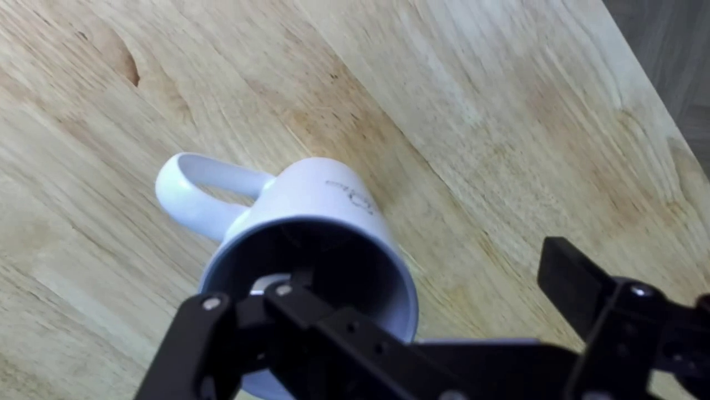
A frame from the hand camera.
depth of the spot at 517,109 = 0.262 metres
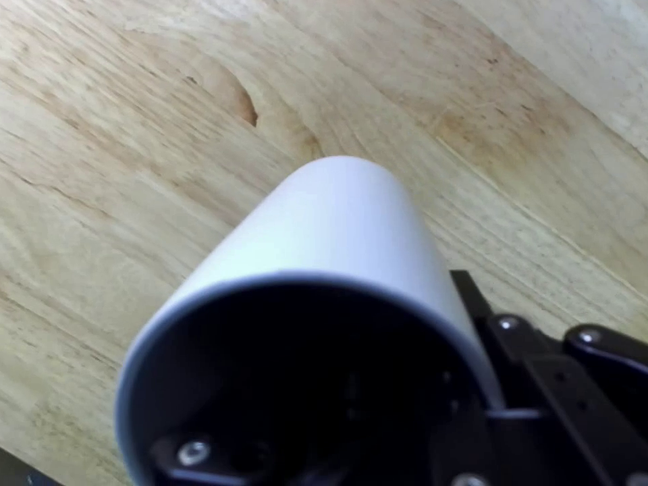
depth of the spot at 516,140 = 0.237 metres
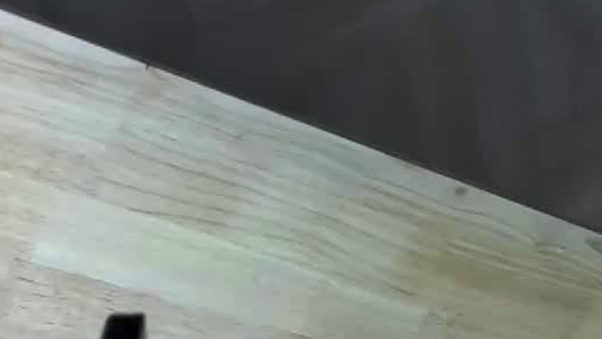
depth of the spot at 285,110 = 1.304 metres
